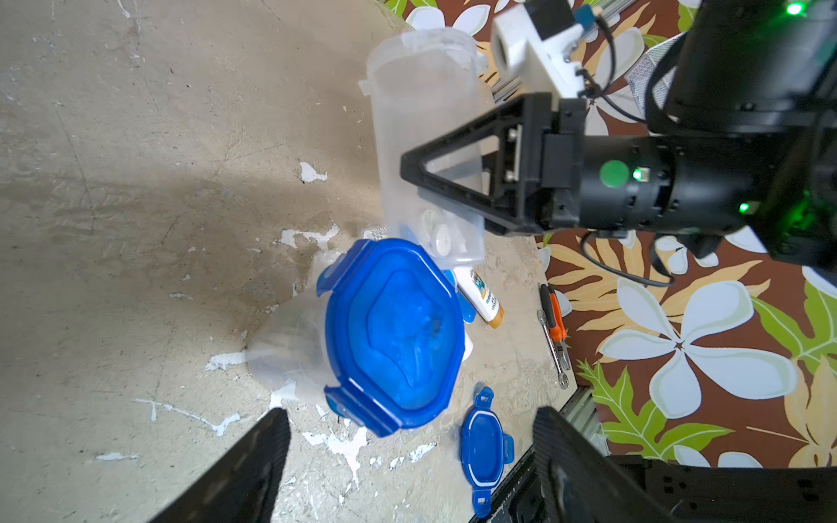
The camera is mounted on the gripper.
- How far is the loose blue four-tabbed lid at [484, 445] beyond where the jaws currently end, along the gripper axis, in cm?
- Close to 16.9 cm.
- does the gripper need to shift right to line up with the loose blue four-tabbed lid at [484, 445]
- Yes
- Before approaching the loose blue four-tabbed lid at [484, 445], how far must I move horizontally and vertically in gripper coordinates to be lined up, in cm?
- It's 8.7 cm right and 27.8 cm down in the gripper's frame.
